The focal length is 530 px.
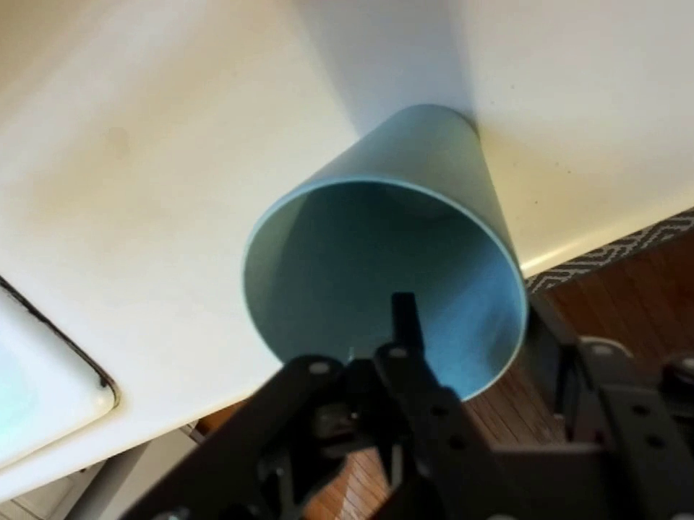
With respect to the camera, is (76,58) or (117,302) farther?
(117,302)

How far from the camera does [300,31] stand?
25.0 centimetres

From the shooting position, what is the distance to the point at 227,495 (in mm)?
85

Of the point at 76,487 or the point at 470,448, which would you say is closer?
the point at 470,448

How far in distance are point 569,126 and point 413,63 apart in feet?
0.257

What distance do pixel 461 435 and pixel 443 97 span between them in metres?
0.194

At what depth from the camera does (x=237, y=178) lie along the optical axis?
0.987 feet

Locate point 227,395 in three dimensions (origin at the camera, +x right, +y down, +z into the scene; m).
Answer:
(-0.090, 0.103, 0.405)

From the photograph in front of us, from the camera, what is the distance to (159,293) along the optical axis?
36.4cm

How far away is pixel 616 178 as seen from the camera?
0.250 metres

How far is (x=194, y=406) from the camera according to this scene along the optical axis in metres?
0.422

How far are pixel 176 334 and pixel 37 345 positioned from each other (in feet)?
0.392

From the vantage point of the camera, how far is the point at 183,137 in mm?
295

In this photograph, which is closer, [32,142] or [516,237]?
[516,237]

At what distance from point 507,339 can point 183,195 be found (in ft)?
0.731

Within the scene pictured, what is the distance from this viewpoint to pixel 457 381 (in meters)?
0.167

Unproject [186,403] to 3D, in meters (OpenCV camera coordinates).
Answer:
(-0.125, 0.112, 0.421)
